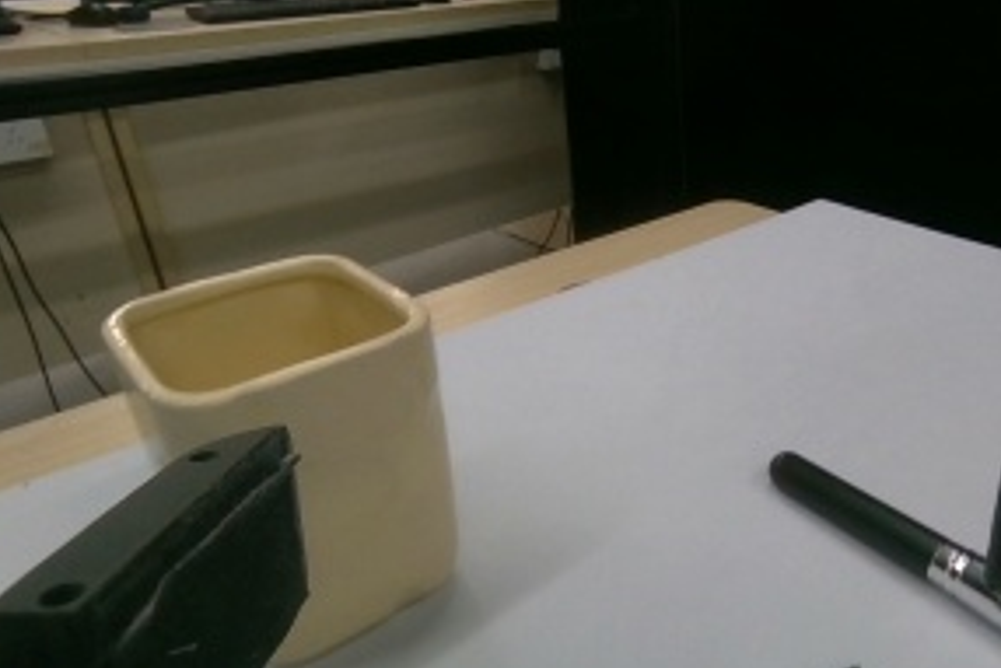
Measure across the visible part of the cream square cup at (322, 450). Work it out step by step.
True size ≈ 12.7 cm
Opposite edges: (234, 274), (400, 606)
Size in pixels = √((400 - 234)² + (606 - 274)²) = 371 px
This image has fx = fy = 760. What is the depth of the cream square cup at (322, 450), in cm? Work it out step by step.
Distance = focal length × true size / size in pixels = 760 × 12.7 / 371 = 26.0 cm
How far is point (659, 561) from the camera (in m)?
0.29
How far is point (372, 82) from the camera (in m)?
1.48
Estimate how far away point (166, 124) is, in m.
1.27
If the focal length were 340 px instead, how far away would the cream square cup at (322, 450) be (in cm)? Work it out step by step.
Distance = focal length × true size / size in pixels = 340 × 12.7 / 371 = 11.6 cm
